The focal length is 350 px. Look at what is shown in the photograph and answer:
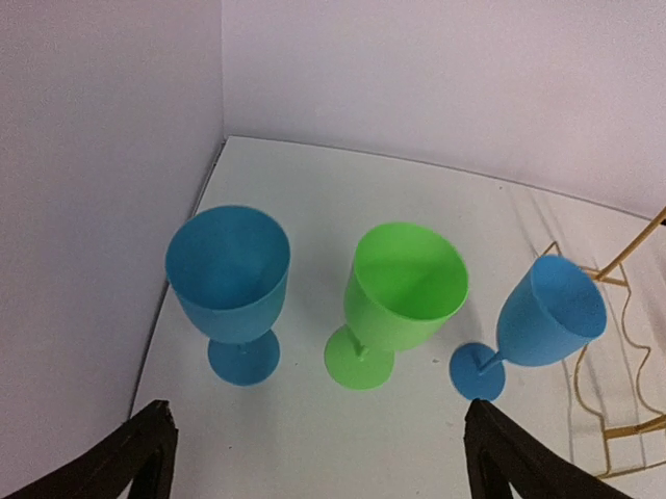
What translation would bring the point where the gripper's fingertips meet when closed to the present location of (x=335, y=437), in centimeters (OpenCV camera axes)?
(1.2, 13.1, 20.9)

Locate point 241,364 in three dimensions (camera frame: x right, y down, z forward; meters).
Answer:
(-0.081, 0.121, 0.335)

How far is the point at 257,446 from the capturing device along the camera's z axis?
28.7cm

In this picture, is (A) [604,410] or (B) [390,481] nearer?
(B) [390,481]

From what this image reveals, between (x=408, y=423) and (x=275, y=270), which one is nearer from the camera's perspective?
(x=275, y=270)

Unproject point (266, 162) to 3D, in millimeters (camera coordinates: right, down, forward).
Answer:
(-87, -126, 539)

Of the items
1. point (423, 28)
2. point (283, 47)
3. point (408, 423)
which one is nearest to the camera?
point (408, 423)

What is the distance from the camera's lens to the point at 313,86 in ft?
1.69

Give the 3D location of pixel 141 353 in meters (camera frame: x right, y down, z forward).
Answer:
(-0.187, 0.114, 0.320)

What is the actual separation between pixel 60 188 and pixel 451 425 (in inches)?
15.57

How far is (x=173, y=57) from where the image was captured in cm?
30.2

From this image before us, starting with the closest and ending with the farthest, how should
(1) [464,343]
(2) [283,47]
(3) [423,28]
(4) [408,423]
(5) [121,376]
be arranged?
(5) [121,376], (4) [408,423], (1) [464,343], (3) [423,28], (2) [283,47]

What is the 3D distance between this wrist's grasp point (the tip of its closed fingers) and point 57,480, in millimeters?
71

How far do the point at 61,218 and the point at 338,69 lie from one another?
44.0 cm

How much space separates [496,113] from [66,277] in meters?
0.62

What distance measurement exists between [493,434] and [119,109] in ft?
0.96

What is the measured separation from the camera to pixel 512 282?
1.481ft

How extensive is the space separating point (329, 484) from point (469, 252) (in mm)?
355

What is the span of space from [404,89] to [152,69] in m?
0.38

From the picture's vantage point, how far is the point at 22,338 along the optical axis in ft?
0.47

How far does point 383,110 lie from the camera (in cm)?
54.2

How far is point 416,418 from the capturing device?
32.1cm

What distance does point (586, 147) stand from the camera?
1.794 feet

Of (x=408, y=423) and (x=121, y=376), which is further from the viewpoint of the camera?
(x=408, y=423)

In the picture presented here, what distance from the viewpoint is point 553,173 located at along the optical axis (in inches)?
23.81

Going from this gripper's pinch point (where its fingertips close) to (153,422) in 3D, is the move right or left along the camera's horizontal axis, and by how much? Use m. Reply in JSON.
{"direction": "left", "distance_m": 0.046}

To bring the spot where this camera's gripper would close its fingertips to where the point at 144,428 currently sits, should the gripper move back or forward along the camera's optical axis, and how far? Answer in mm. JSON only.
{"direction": "back", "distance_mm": 18}
